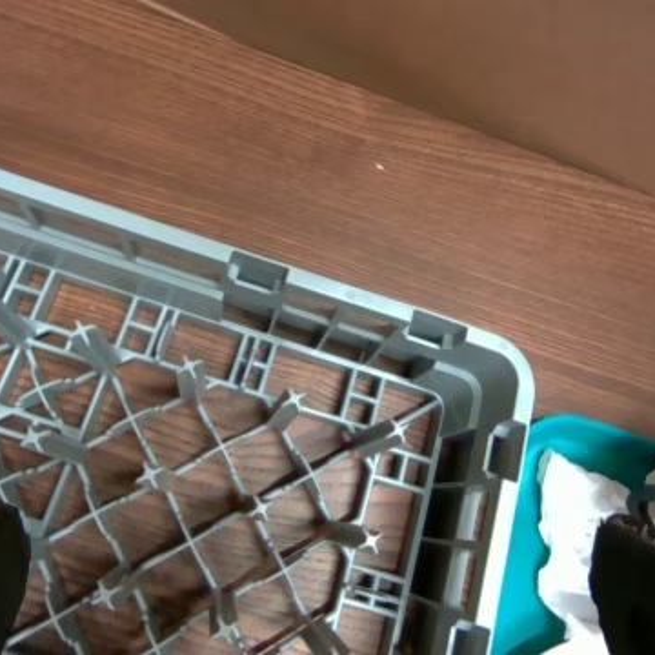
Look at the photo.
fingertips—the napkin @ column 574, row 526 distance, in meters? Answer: The Euclidean distance from the gripper fingertips to the napkin @ column 574, row 526 is 0.330 meters.
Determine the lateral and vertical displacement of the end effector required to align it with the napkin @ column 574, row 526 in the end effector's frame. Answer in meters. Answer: In the gripper's frame, pointing the fingers straight at the napkin @ column 574, row 526 calls for a shift of 0.164 meters right and 0.200 meters down.
